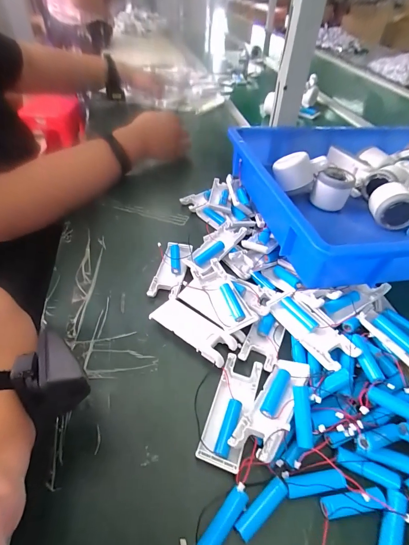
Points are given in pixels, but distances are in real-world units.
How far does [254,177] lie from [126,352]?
15.04 inches

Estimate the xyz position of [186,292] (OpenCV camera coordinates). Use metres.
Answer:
(-0.023, 0.026, 0.372)

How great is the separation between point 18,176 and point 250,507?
0.52 meters

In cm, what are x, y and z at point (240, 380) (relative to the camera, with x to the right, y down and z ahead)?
(3.8, 11.6, 30.6)

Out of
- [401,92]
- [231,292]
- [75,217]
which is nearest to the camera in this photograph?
[231,292]

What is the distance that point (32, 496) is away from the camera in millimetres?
235

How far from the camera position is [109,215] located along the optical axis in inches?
19.72

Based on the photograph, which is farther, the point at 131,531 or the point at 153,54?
the point at 153,54

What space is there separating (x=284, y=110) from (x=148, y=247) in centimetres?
38.6

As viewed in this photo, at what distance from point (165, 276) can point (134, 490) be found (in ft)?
0.78

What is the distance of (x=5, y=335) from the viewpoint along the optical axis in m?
0.25

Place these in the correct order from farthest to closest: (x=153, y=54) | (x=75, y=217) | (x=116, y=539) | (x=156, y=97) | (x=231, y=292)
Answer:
(x=153, y=54) → (x=156, y=97) → (x=75, y=217) → (x=231, y=292) → (x=116, y=539)

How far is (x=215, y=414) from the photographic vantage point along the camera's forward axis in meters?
0.28

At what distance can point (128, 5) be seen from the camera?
4.780ft

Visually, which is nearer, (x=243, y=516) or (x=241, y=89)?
(x=243, y=516)

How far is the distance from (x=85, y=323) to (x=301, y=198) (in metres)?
0.40

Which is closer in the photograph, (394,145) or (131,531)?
(131,531)

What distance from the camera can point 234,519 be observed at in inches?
8.81

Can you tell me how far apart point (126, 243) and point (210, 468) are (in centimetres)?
32.7

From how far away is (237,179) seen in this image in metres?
0.53

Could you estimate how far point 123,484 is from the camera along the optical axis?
0.823ft

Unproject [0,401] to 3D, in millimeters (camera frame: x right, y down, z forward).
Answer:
(-142, 90, 199)

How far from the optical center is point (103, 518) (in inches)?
9.19
